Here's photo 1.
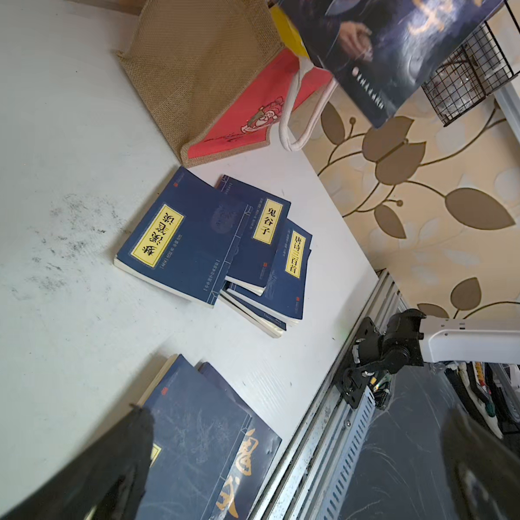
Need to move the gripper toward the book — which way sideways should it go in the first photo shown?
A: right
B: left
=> B
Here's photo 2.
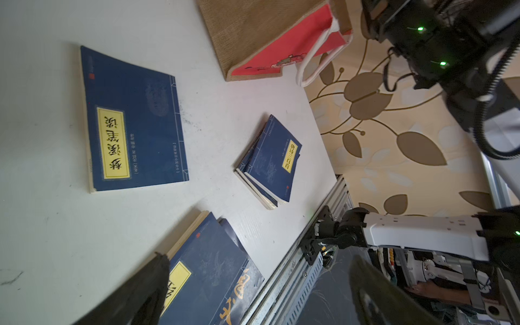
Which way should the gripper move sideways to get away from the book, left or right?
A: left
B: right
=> B
